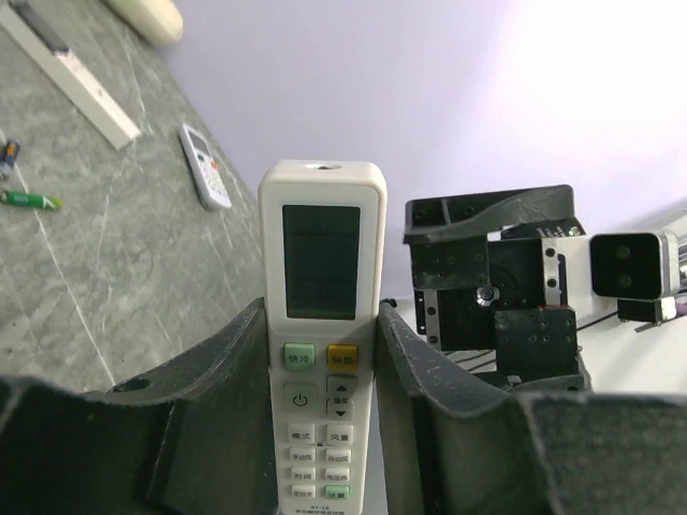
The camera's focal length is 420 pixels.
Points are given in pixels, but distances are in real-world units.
The spot at 152,319 and the spot at 175,209 are 169 mm apart.
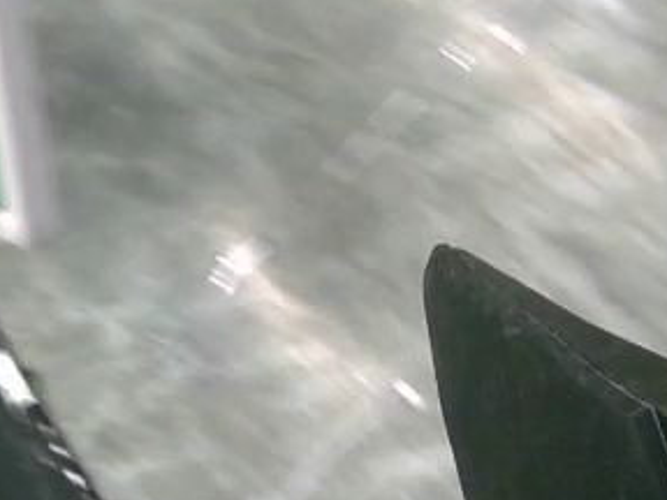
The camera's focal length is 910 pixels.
The spot at 221,295 and the spot at 237,498 are 82 mm apart.
